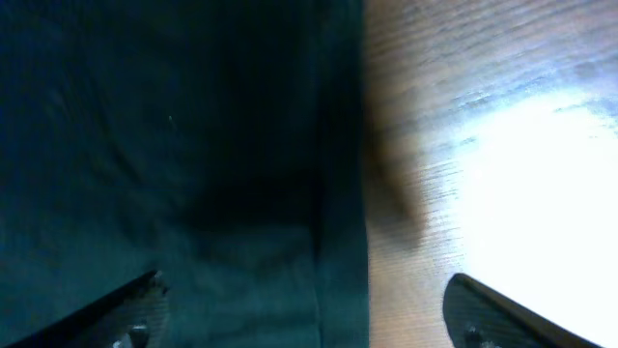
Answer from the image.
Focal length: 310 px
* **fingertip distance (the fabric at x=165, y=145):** 6.3 cm
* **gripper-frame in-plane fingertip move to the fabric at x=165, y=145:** left 4.6 cm and up 3.7 cm
